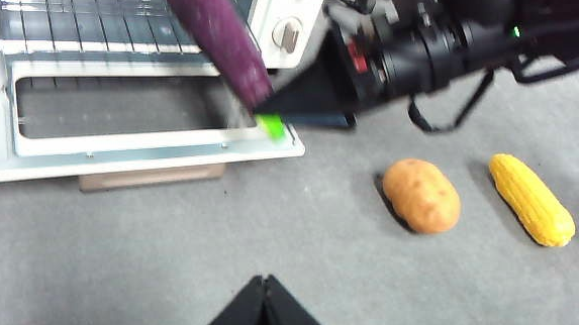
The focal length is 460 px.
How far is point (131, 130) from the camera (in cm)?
48.5
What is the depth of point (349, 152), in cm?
55.3
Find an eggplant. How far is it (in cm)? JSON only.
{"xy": [220, 37], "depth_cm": 36.7}
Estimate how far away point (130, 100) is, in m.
0.513
